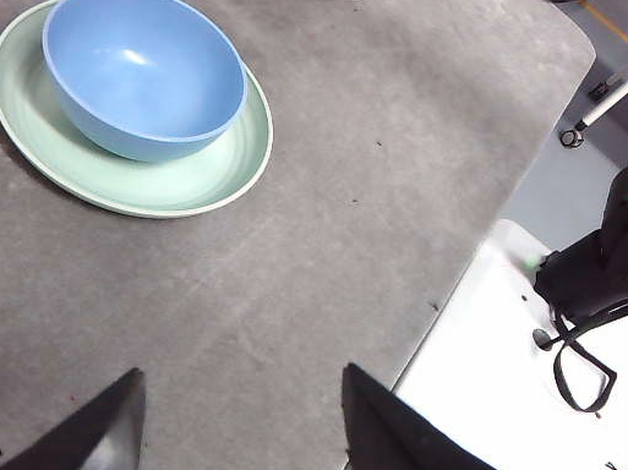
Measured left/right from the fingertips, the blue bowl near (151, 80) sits 2.9 inches left.
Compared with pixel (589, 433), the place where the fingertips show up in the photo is higher.
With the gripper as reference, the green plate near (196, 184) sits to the left.
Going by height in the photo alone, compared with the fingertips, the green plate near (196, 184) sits higher.
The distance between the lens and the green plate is 15.9 inches.
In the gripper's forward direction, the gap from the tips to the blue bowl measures 13.6 inches.
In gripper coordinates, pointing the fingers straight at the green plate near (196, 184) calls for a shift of 1.4 inches left and 1.0 inches down.
